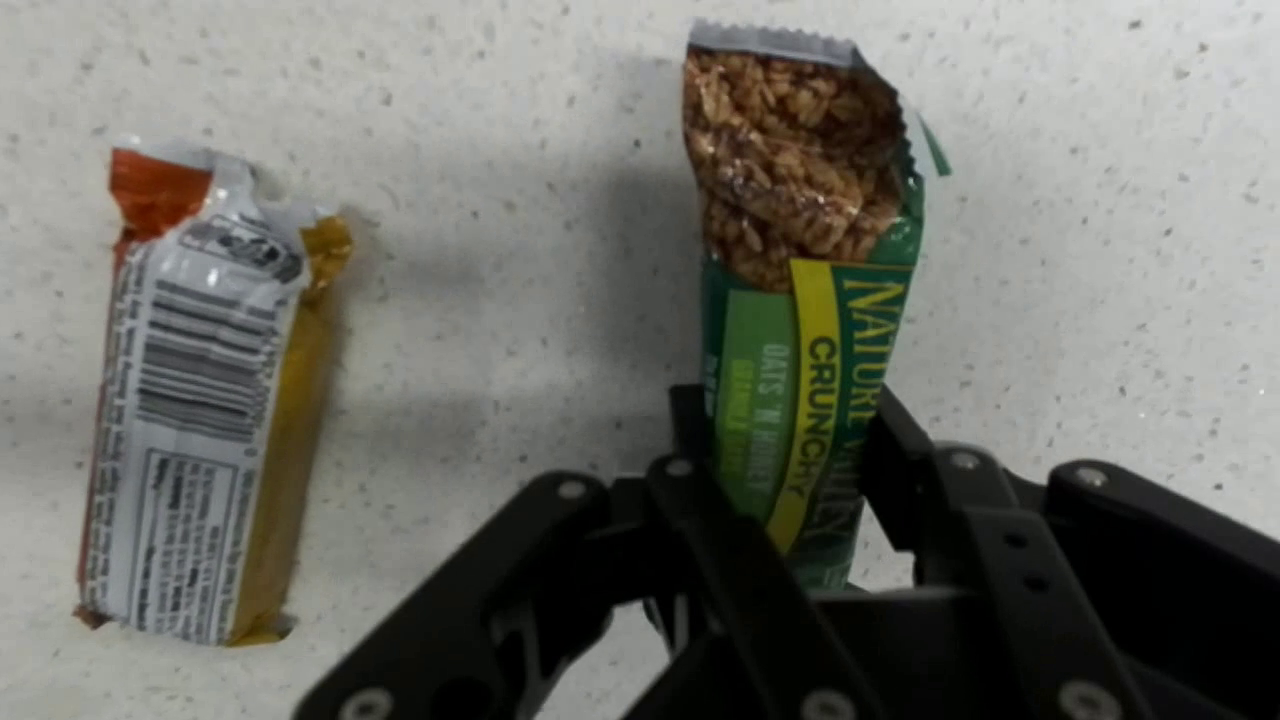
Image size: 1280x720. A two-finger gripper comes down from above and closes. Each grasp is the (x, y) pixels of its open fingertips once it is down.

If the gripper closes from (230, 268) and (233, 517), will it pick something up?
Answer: No

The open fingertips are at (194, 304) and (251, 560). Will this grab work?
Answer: No

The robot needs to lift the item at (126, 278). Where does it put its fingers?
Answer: [[91, 381], [359, 452]]

